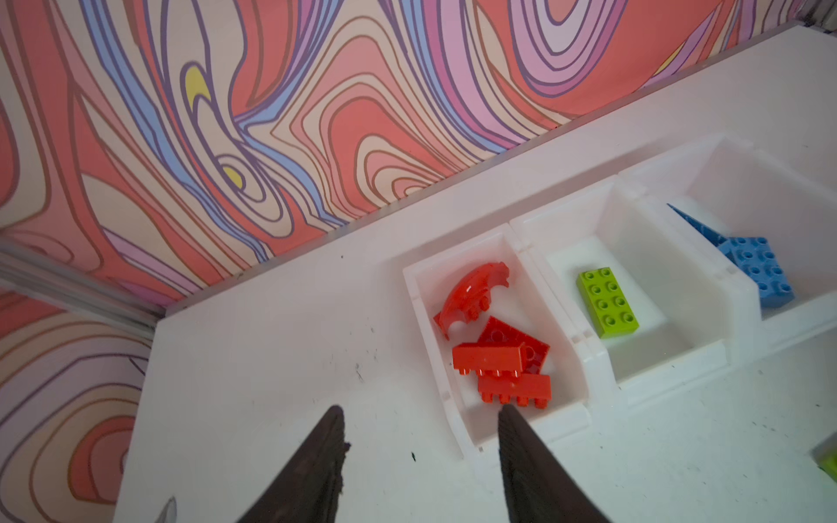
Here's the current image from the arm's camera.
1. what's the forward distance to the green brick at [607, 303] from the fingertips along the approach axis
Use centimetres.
17.8 cm
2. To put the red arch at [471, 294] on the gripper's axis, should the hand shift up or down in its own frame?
Down
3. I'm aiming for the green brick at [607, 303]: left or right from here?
Right
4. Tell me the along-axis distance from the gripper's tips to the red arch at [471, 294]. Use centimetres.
19.4 cm
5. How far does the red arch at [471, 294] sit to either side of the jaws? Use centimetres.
Right 5.5 cm
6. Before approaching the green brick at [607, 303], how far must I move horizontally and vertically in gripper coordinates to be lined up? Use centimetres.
Right 18.8 cm, down 8.2 cm
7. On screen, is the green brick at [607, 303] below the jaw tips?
No
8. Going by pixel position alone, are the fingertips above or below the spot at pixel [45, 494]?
Above
